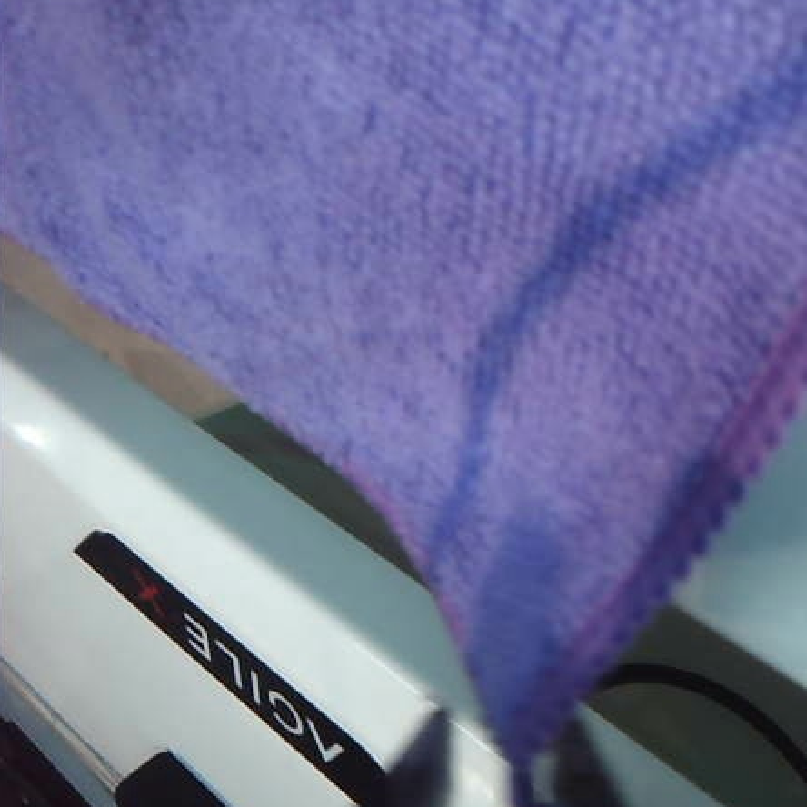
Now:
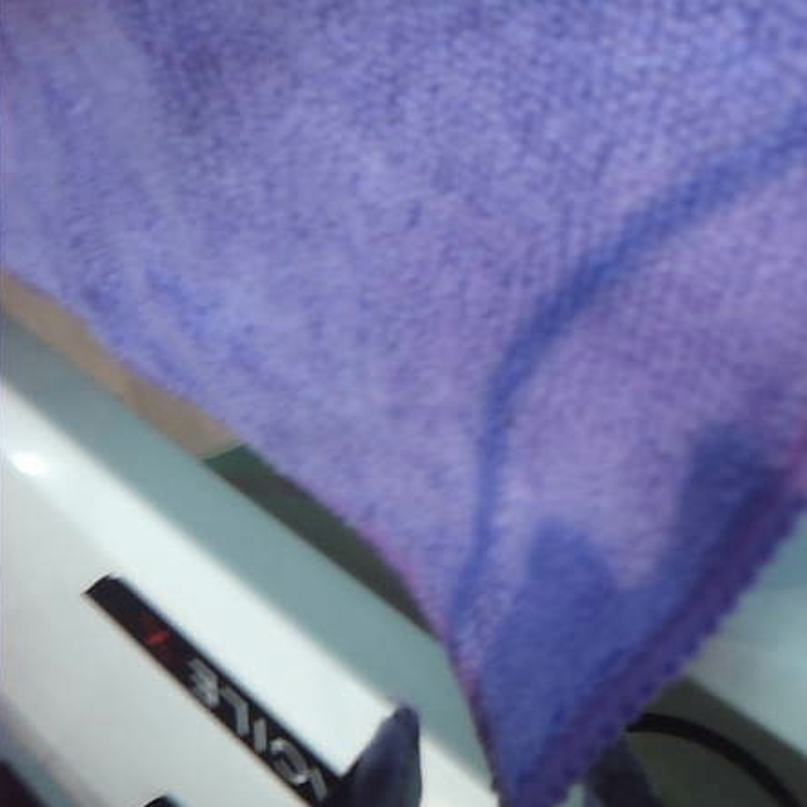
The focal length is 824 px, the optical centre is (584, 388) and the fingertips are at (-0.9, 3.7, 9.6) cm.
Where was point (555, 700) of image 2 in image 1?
[543, 630]
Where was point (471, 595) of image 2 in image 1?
[451, 528]
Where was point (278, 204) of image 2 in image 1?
[231, 117]
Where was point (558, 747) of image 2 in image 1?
[550, 678]
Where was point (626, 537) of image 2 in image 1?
[605, 465]
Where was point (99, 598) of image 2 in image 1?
[88, 555]
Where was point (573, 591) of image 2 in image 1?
[556, 521]
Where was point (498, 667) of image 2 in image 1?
[483, 600]
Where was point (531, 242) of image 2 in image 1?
[493, 141]
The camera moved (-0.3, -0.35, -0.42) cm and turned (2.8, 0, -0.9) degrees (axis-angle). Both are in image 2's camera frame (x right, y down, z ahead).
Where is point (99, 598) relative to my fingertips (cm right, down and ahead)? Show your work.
In image 1: (88, 555)
Lens distortion: small
Without the rotation = (88, 555) rotated by (-2.8, 0, 0.9) degrees = (80, 589)
Shift in x = 80 - 99 = -19 px
Pixels from centre = 80 - 584 = -504 px
Depth = (focal length × move right - pixels from centre × move ahead) / shift = (824 × (-0.3) - (-504) × (-0.42)) / (-19) = (-247.2 - 211.68) / (-19) = -458.88 / (-19) = 24.2 cm
Right of the camera = (x - centre x) × depth / focal length = (99 - 584) × 24.2 / 824 = -14.2 cm
Down from the camera = (y - centre y) × depth / focal length = (598 - 388) × 24.2 / 824 = 6.2 cm
Offset = (right, down, depth) - fingertips = (-14.2, 6.2, 24.2) - (-0.9, 3.7, 9.6) = (-13.3, 2.5, 14.6) cm
Between the fingers? no
